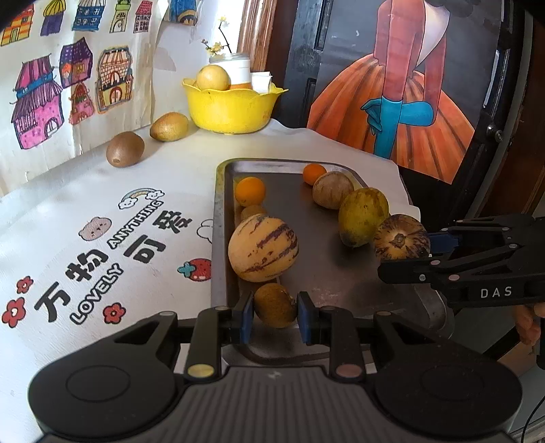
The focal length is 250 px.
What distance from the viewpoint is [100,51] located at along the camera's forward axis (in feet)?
0.721

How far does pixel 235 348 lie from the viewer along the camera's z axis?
14.5cm

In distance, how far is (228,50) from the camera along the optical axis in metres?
0.443

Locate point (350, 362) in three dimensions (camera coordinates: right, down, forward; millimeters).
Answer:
(21, 36, 62)

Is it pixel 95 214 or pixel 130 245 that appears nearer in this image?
pixel 130 245

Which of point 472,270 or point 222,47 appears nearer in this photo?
point 472,270

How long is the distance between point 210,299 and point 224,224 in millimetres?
76

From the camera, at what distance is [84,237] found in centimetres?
20.0

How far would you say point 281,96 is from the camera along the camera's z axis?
0.741 metres

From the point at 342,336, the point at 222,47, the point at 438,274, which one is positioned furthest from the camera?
the point at 222,47

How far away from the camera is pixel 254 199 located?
0.269 meters

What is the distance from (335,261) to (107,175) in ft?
1.055

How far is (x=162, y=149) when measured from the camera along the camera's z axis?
38.2cm

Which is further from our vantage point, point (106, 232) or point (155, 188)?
point (155, 188)

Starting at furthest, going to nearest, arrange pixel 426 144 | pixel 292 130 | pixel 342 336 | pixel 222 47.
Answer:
pixel 426 144 → pixel 292 130 → pixel 222 47 → pixel 342 336

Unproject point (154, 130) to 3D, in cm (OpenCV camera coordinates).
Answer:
(-21.4, -18.7, 38.5)

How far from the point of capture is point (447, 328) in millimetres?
168

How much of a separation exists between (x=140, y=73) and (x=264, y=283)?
402mm

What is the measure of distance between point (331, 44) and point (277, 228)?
2.416 ft

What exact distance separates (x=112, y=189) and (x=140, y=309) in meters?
0.191

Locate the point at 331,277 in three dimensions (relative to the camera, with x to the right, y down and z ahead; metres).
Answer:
(0.050, 0.037, 0.218)

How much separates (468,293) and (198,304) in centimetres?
18.0

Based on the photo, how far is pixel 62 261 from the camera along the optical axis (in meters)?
0.171
